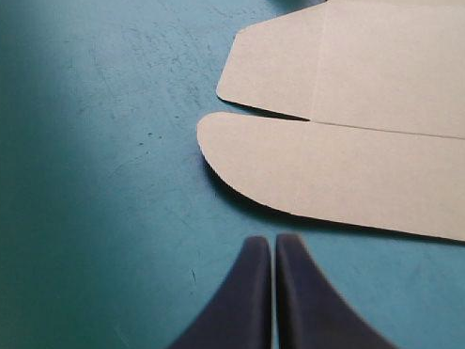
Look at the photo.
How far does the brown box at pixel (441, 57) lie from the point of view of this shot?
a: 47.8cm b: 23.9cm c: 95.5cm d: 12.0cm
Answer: a
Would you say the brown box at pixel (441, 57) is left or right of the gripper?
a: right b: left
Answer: a
